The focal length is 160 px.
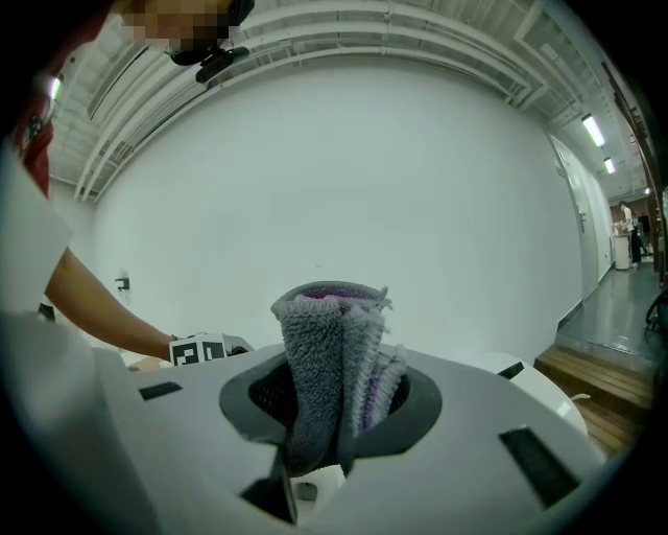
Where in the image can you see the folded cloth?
(326, 345)

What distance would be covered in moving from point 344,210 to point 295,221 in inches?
8.61

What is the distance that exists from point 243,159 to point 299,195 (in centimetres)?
44.0

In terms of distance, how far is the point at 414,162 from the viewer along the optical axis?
0.653 meters

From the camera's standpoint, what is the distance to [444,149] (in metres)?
0.648

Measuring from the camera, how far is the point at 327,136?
2.255 ft

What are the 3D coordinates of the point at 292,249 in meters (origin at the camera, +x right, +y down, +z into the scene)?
(-0.177, -0.066, 0.661)

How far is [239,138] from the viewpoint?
0.723 meters

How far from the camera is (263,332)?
651mm

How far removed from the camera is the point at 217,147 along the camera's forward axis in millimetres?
732

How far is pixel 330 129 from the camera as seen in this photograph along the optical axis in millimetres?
690

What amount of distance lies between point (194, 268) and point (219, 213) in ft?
1.071

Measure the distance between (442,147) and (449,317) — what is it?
2.923 ft

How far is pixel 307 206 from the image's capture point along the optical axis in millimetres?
668

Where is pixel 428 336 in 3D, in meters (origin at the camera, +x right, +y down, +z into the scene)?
(0.424, 0.326, 0.609)
